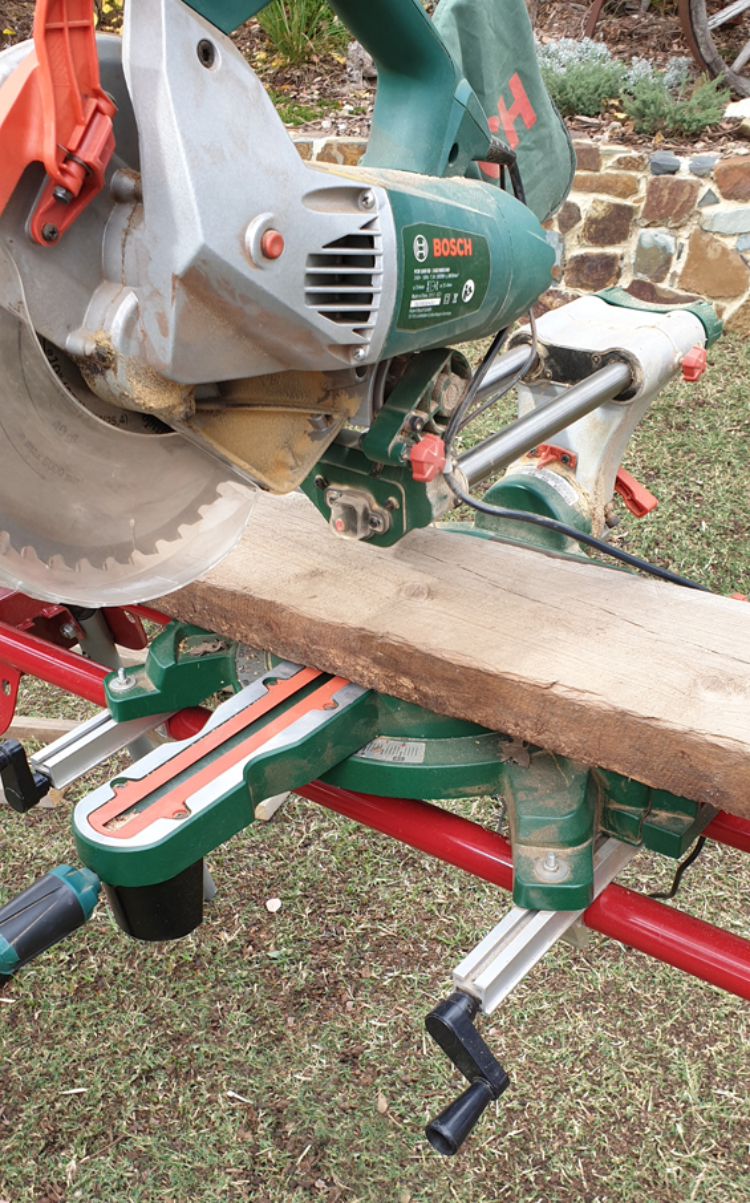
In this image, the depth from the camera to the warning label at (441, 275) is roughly 77 cm.
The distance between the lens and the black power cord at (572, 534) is 95 cm.
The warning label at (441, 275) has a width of 6 cm.
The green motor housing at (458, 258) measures 9 cm across.
